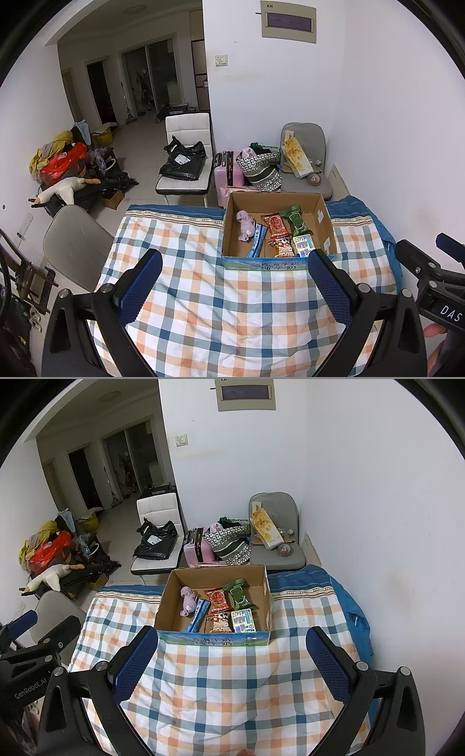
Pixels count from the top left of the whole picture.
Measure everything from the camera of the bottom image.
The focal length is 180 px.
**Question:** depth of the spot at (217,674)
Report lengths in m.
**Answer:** Roughly 0.467 meters.

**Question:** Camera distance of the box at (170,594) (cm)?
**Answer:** It's roughly 60.2 centimeters from the lens.

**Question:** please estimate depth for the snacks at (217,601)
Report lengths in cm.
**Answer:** Depth: 61.8 centimeters.

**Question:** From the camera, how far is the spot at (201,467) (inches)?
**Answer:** About 45.1 inches.

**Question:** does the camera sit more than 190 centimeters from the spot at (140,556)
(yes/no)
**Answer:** No.

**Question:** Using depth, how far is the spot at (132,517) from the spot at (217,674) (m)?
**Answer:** Roughly 3.548 meters in a straight line.

